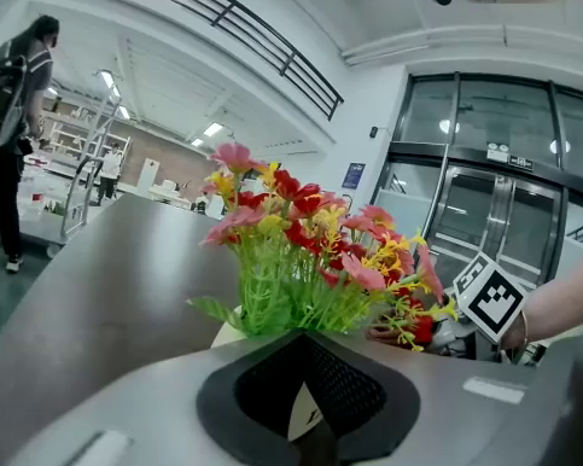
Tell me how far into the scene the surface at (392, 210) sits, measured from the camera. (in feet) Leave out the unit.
8.3
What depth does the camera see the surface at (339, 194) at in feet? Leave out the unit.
9.5
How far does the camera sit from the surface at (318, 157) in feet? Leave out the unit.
11.4
